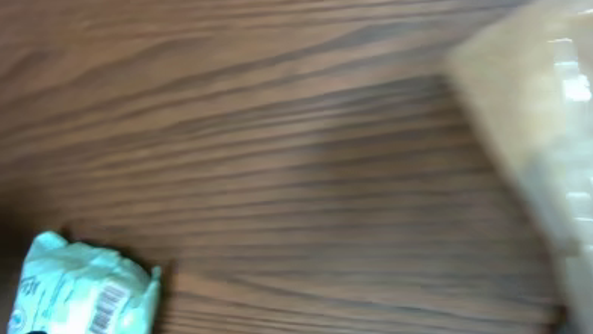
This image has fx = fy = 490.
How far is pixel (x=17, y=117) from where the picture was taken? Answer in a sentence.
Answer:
Pixel (x=17, y=117) is at a depth of 0.282 metres.
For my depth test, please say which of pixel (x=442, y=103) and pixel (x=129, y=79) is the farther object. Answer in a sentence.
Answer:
Given pixel (x=442, y=103) and pixel (x=129, y=79), the farther one from the lens is pixel (x=129, y=79).
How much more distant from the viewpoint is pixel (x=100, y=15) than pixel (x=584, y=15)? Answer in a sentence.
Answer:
Compared with pixel (x=584, y=15), pixel (x=100, y=15) is farther from the lens by 0.107 metres.
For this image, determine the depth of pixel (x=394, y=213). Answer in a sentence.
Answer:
Pixel (x=394, y=213) appears at a camera distance of 0.222 metres.
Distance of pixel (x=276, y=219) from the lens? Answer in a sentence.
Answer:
The camera depth at pixel (x=276, y=219) is 0.241 metres.
